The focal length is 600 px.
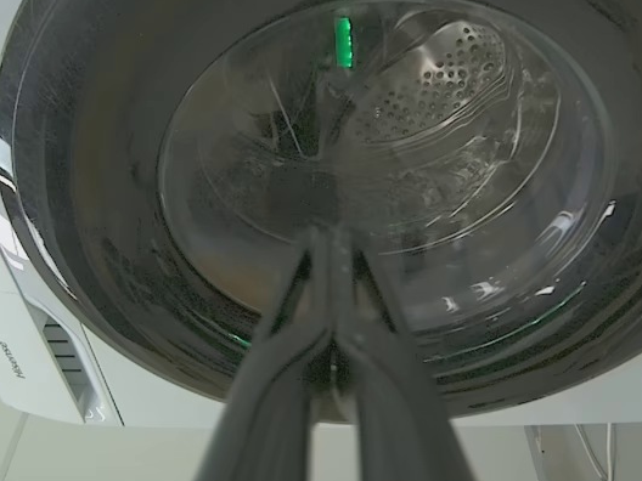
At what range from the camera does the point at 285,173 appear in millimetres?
436

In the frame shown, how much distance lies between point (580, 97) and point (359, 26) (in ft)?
0.438

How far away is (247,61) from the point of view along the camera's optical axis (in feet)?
1.114

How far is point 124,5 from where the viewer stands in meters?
0.279

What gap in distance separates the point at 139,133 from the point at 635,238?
327 millimetres

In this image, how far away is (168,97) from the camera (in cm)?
32.9

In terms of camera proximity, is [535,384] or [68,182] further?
[535,384]

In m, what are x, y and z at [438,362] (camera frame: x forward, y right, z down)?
(0.511, 0.099, 0.103)

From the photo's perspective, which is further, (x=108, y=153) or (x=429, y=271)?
(x=429, y=271)

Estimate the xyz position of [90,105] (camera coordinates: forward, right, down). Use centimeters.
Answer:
(32.1, -12.5, -7.4)

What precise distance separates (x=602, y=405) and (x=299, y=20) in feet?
1.542

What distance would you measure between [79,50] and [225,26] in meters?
0.074

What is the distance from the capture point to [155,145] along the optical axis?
1.175ft

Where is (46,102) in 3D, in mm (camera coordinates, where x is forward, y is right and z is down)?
(316, -146, -74)

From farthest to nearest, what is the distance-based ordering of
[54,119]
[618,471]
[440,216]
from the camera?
[618,471]
[440,216]
[54,119]

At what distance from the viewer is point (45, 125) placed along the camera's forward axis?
32.6 centimetres

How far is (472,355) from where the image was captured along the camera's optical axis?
1.651ft

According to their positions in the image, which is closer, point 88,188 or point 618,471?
point 88,188

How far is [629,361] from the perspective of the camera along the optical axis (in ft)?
1.720

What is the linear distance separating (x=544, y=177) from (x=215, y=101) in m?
0.229

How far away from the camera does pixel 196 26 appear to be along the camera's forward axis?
0.296 m

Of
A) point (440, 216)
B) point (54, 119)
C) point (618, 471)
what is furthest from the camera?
point (618, 471)

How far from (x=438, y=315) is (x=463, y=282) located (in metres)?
0.037
